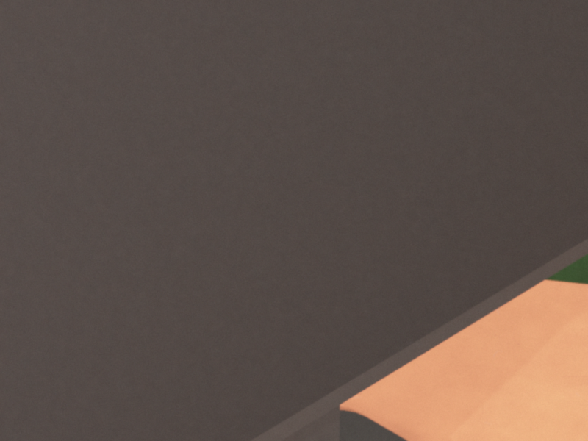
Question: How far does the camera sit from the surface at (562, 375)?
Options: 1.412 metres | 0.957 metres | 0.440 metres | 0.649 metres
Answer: 0.957 metres

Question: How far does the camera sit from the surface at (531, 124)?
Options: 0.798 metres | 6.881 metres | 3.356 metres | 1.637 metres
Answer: 0.798 metres

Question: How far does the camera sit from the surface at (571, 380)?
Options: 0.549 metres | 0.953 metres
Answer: 0.953 metres

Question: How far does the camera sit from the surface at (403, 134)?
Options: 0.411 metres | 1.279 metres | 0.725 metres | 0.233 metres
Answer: 0.725 metres

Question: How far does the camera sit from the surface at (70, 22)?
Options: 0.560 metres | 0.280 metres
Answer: 0.560 metres

